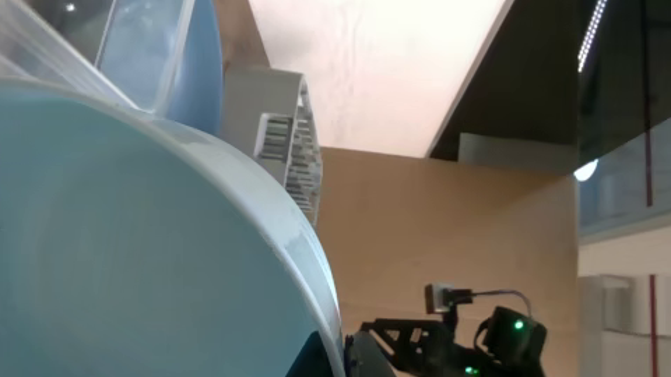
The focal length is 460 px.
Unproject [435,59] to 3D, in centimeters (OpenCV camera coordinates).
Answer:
(16.6, -21.5, 75.9)

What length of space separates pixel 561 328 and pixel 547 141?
496mm

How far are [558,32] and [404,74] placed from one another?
338 mm

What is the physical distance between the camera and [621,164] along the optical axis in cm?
238.4

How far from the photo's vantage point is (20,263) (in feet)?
0.427

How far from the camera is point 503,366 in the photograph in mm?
593

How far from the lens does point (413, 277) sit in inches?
45.21

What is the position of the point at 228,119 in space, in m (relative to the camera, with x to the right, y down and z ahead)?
(-0.137, -0.088, 0.581)

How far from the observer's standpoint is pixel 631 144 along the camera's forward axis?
7.797 feet

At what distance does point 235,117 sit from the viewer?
0.582 metres

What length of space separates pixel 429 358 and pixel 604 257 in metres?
2.434

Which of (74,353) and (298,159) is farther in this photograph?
(298,159)

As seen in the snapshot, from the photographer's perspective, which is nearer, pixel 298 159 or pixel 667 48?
pixel 298 159

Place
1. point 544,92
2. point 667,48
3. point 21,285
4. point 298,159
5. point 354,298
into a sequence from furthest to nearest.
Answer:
1. point 667,48
2. point 354,298
3. point 544,92
4. point 298,159
5. point 21,285

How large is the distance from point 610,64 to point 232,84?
1.963 metres

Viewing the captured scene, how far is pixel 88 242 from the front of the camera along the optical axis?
0.132 metres

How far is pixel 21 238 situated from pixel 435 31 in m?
0.656

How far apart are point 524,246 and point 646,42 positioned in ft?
4.202

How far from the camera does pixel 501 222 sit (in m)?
1.167

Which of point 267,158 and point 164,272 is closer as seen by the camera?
point 164,272

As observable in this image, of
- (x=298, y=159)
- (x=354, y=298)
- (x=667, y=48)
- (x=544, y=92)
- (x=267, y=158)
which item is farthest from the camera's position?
(x=667, y=48)

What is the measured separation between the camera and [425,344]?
1.832ft

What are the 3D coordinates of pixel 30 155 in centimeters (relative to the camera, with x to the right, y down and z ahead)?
(-7.7, -0.8, 11.3)
